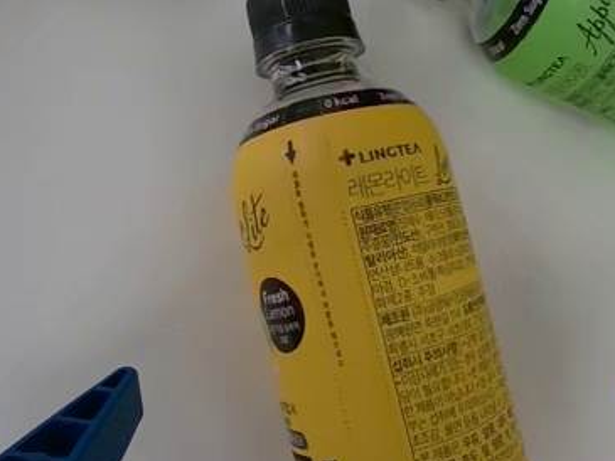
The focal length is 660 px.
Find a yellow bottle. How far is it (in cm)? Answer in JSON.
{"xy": [398, 372], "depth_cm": 16.0}
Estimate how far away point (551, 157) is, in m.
0.250
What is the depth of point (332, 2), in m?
0.187
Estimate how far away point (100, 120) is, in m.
0.209
